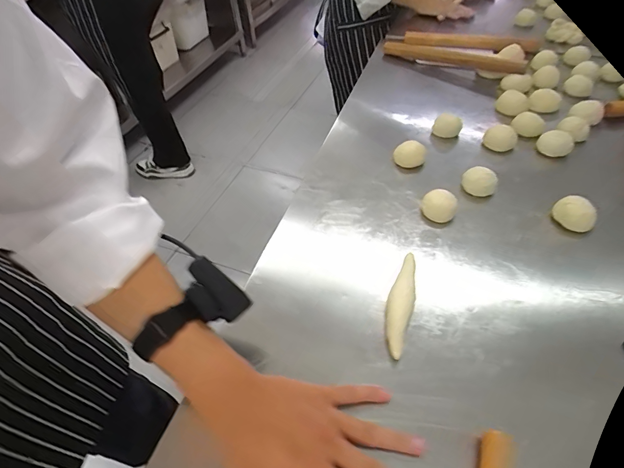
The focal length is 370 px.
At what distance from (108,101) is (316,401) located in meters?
0.32

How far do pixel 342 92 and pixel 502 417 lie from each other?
1396 millimetres

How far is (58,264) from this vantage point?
0.988 feet

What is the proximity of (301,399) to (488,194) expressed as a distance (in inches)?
15.90

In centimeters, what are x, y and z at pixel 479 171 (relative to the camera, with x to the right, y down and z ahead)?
(24.2, -9.1, 53.8)

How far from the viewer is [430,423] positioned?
353 millimetres

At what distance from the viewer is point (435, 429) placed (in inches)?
13.76

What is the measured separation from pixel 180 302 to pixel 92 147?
148mm

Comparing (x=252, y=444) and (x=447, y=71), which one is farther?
(x=447, y=71)

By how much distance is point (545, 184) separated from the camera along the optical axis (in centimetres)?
56.9

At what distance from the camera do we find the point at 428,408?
0.36m

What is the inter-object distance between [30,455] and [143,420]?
298mm

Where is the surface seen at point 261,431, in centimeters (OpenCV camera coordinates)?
(-4.1, 16.2, 30.4)

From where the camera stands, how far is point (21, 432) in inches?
20.75

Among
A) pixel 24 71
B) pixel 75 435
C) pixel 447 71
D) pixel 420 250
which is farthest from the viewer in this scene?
pixel 447 71

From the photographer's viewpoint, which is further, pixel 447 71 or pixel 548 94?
pixel 447 71

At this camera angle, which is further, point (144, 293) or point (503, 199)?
point (503, 199)

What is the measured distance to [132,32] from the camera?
1.66m

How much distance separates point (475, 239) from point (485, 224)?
0.087 feet

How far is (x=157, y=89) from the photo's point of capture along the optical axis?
1783 millimetres

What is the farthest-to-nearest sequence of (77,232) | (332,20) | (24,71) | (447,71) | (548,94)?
(332,20) → (447,71) → (548,94) → (77,232) → (24,71)

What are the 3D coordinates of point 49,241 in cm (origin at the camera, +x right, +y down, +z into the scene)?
(-21.0, 0.6, 29.7)

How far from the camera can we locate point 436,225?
0.52 m
